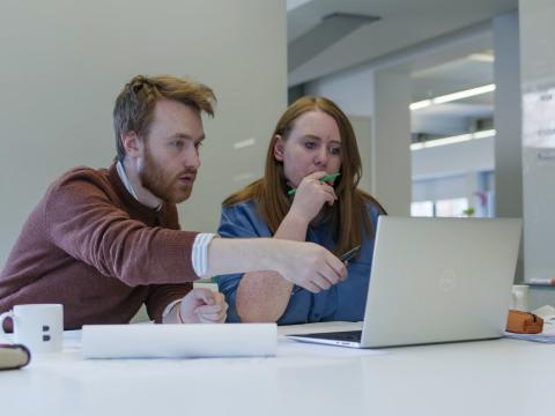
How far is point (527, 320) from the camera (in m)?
1.832
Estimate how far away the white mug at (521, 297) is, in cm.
234.4
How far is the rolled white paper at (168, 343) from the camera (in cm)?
135.5
